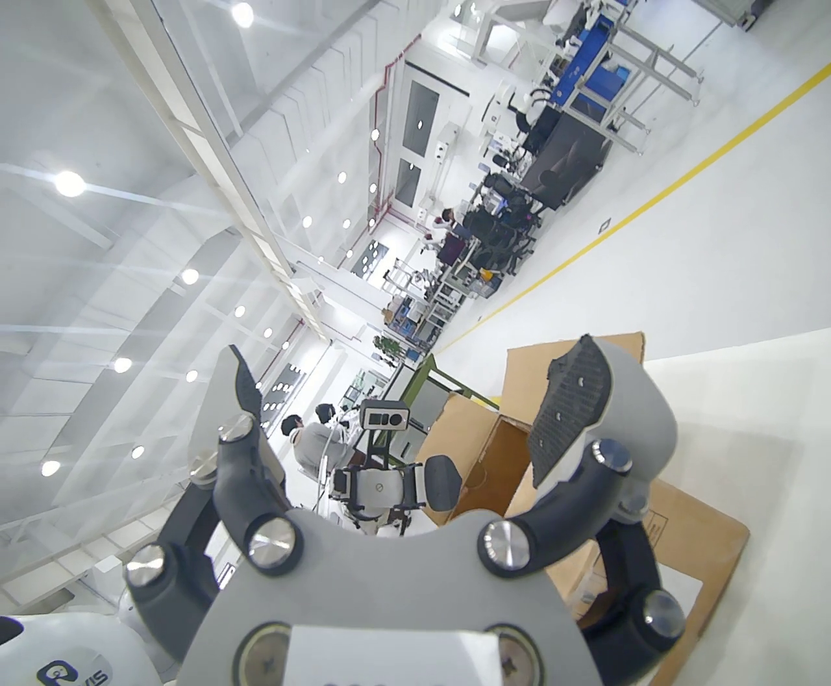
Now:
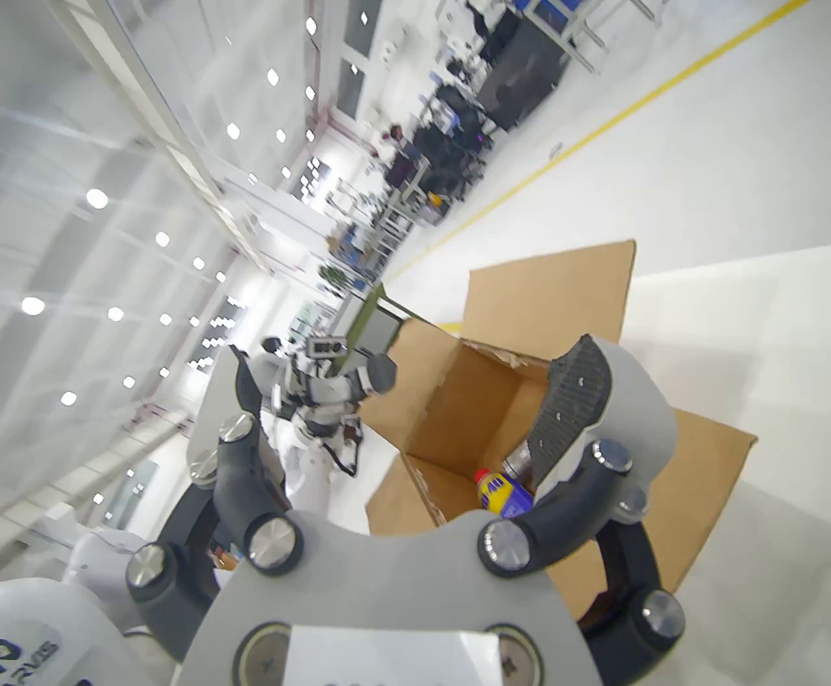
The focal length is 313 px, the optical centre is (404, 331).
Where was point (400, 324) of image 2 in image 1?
[448, 396]
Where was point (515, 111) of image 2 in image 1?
[561, 192]
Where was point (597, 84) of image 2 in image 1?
[640, 162]
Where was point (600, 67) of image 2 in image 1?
[642, 147]
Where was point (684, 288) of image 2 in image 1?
[728, 367]
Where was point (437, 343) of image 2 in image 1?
[478, 418]
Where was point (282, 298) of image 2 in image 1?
[339, 366]
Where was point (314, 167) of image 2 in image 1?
[374, 249]
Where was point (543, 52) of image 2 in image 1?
[584, 139]
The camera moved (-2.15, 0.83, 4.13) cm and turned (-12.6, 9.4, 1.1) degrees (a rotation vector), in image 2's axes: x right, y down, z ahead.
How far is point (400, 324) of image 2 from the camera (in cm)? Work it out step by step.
In image 1: (448, 396)
Lens distortion: small
Corrected for the turn = (448, 396) rotated by (12.6, -9.4, -1.1) degrees = (396, 325)
Shift in x = 396 - 400 = -4 px, too small to triangulate
Depth ≈ 219.1 cm
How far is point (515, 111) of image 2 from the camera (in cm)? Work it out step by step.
In image 1: (561, 192)
Lens distortion: too large to triangulate
Depth ≈ 383.1 cm
